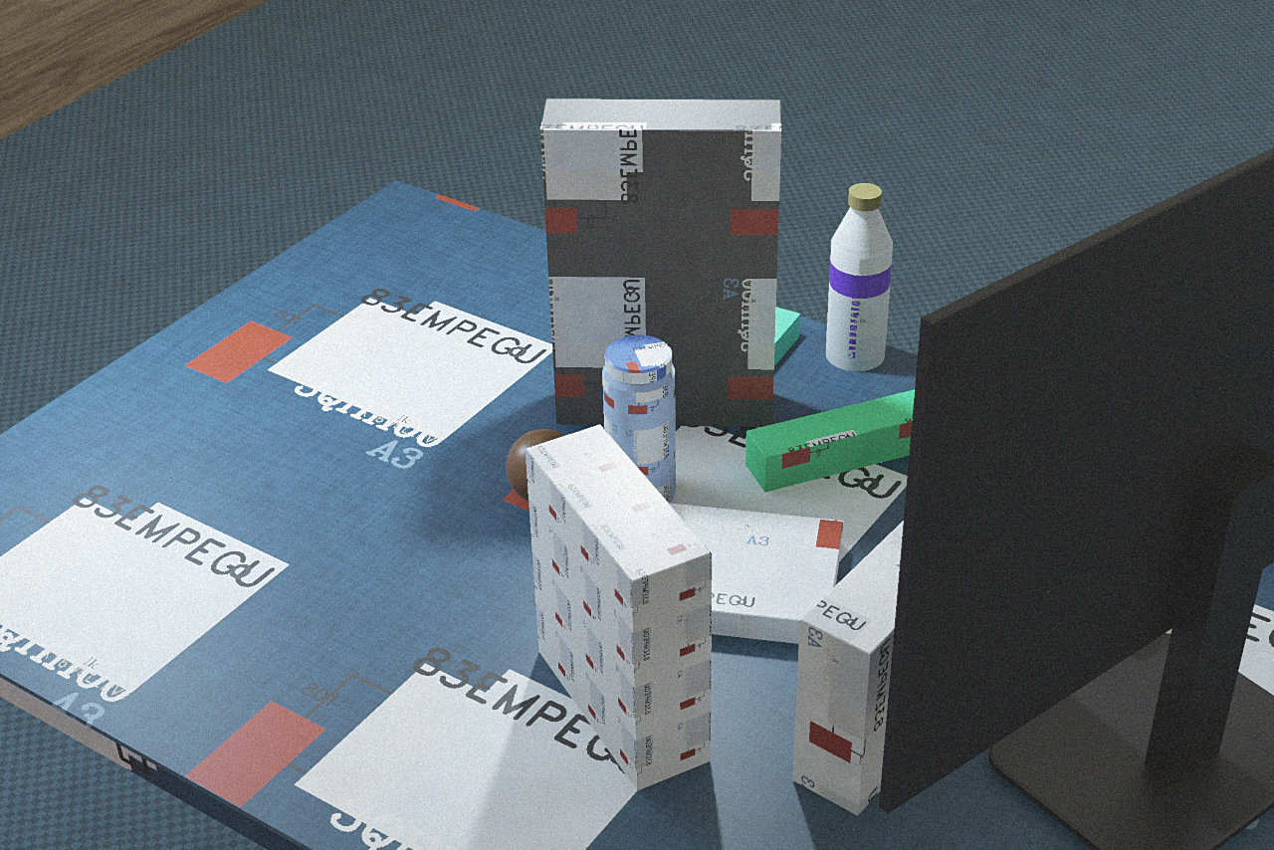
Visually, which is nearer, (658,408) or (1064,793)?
(1064,793)

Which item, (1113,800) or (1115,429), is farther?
(1113,800)

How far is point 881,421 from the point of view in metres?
1.67

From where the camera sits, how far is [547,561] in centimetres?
140.5

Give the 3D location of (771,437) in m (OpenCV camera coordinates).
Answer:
(0.120, 0.011, 1.654)

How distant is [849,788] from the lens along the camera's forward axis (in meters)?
1.34

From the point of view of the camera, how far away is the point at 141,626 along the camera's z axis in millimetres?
1529

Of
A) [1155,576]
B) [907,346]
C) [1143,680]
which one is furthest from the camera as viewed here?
[907,346]

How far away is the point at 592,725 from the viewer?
142.4cm

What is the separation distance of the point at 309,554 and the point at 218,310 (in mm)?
417

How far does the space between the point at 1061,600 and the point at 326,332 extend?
0.93 metres

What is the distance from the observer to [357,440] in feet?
5.67

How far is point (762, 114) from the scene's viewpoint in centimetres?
157.3

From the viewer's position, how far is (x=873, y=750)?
132.8 centimetres

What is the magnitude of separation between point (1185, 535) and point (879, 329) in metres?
0.58

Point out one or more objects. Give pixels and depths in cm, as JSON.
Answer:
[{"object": "jar", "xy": [642, 406], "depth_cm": 155.9}, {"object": "bottle", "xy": [859, 284], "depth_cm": 174.5}]

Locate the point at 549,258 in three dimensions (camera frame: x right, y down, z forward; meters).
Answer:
(-0.076, -0.146, 1.635)

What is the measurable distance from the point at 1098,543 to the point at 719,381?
0.59 m
